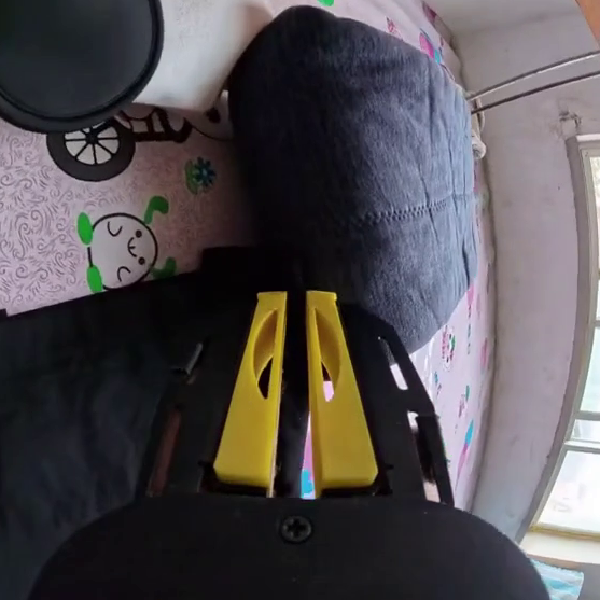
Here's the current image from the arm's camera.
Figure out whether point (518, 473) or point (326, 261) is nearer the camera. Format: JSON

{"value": "point (326, 261)"}

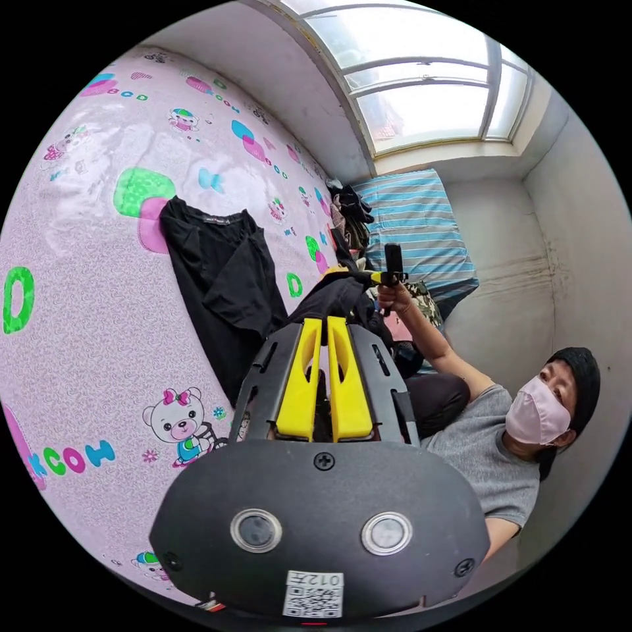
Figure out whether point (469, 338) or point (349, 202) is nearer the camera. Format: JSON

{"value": "point (349, 202)"}

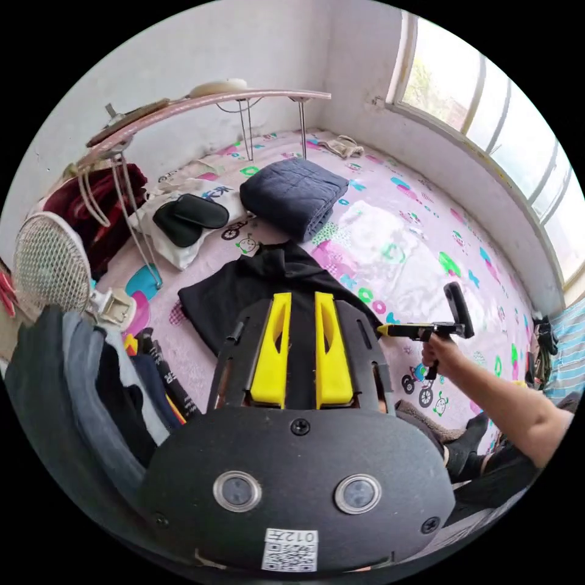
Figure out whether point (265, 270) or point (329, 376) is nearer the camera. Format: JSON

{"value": "point (329, 376)"}

